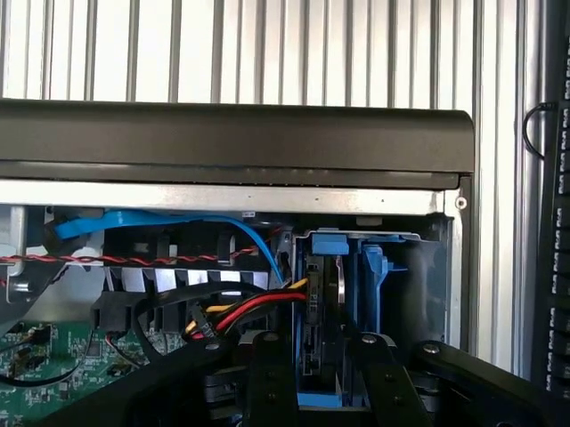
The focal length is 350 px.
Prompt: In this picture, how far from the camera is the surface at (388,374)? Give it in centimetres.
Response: 8.6

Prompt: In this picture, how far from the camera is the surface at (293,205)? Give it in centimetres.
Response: 14.9

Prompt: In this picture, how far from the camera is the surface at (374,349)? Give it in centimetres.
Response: 10.3

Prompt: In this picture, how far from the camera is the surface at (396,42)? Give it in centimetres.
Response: 33.0

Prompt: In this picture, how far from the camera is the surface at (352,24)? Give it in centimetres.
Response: 33.0

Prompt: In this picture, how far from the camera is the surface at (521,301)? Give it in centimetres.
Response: 32.1

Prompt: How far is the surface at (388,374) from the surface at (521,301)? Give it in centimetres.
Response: 30.6

